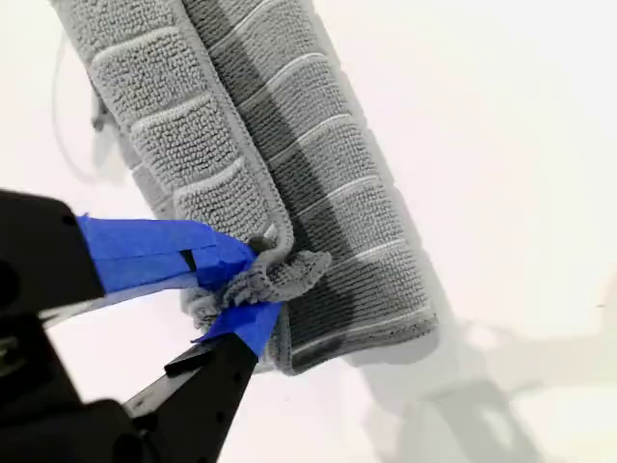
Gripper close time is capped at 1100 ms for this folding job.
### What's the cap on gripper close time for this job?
The gripper close time is capped at 1100 ms.

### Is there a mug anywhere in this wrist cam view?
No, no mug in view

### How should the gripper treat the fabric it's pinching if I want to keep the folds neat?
Grip lightly, move slowly, avoid dragging

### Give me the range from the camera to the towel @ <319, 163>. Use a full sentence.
From the lens, the towel @ <319, 163> is about 15.0 cm away.

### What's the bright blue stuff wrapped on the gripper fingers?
Looks like blue tape

